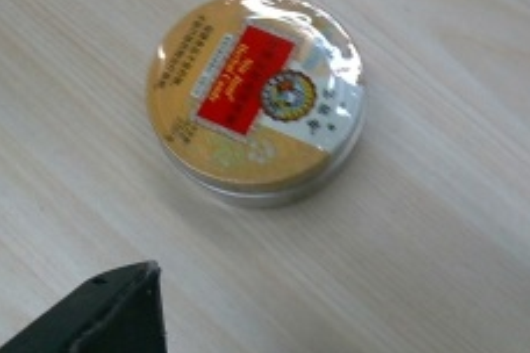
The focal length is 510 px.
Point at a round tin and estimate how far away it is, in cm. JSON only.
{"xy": [254, 89], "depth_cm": 16.3}
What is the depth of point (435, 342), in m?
0.164
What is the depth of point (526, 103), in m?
0.184
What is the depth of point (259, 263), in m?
0.170
